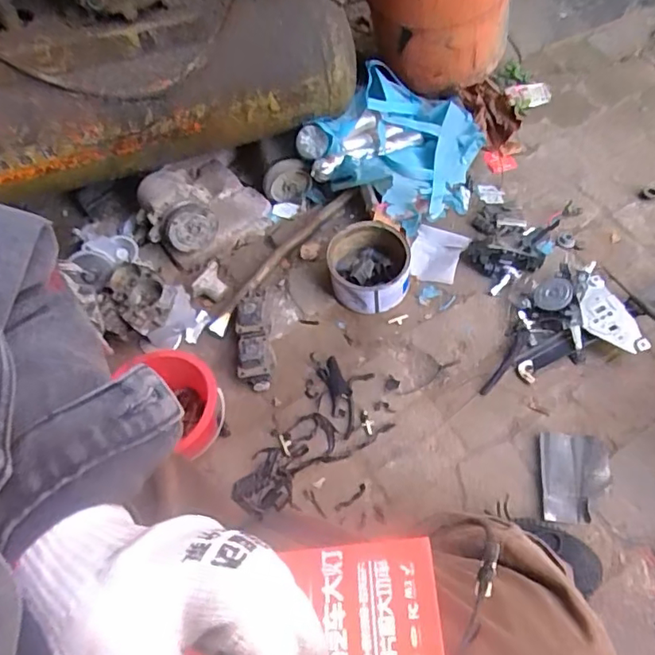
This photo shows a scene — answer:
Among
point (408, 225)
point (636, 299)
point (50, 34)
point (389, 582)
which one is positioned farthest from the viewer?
point (408, 225)

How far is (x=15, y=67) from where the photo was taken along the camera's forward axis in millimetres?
859

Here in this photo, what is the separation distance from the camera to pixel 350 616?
0.332 meters

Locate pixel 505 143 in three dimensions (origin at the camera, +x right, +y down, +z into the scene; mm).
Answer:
(401, -415, 1198)

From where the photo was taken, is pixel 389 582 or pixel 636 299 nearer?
pixel 389 582

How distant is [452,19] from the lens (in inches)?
40.60

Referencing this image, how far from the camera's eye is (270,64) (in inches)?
39.74

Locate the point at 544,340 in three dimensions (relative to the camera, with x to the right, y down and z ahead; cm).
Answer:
(38.7, 2.3, 95.7)

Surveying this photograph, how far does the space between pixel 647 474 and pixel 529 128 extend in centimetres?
81.0

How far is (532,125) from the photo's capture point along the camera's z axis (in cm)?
124.5

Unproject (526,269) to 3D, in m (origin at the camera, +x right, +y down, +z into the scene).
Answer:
(0.380, -0.111, 1.021)

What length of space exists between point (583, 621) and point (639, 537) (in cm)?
52.9

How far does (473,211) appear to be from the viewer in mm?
1130

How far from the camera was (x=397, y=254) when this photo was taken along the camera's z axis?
1.024m

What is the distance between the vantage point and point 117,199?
47.94 inches

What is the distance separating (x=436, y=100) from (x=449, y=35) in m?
0.158

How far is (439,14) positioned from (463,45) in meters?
0.109

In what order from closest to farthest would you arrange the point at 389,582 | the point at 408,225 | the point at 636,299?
the point at 389,582 < the point at 636,299 < the point at 408,225

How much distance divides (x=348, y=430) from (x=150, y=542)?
69.7 centimetres

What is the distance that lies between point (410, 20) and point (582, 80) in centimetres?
51.7

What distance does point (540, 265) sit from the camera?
1019 mm

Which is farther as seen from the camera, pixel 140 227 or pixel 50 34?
pixel 140 227
